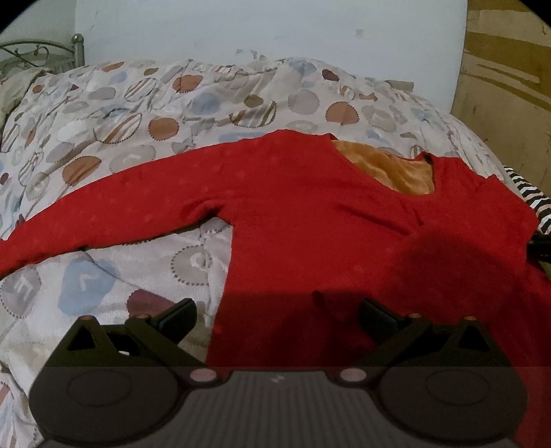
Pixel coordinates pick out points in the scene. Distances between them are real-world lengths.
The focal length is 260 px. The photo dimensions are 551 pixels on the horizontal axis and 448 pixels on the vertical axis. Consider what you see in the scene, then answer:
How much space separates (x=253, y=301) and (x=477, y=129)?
132.6 centimetres

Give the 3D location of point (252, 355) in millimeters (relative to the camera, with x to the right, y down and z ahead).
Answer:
(-15, 66, 135)

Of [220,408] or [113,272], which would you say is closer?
[220,408]

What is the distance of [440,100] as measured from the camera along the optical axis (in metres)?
1.044

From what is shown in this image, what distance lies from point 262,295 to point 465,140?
0.550 meters

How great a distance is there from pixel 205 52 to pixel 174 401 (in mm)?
1459

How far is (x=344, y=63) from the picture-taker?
40.47 inches

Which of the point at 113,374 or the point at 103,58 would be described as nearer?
the point at 113,374

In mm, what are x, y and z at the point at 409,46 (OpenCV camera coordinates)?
(671, -989, 892)

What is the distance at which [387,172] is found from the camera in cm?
28.3

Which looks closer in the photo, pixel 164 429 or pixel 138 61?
pixel 164 429

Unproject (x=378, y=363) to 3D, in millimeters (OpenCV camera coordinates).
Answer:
(30, 37, 65)

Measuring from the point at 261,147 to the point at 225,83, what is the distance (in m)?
0.218

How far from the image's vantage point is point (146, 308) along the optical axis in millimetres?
152

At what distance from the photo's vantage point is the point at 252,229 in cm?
20.7

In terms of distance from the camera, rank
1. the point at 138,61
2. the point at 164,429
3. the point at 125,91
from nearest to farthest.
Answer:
the point at 164,429, the point at 125,91, the point at 138,61

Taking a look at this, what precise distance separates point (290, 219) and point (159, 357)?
16.3 centimetres

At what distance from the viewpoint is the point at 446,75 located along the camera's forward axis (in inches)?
37.19

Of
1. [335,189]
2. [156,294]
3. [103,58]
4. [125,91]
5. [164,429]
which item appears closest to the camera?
[164,429]

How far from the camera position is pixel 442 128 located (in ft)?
1.378

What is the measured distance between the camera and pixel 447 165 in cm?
32.3

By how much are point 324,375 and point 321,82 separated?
520 millimetres

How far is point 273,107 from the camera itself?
0.399 metres
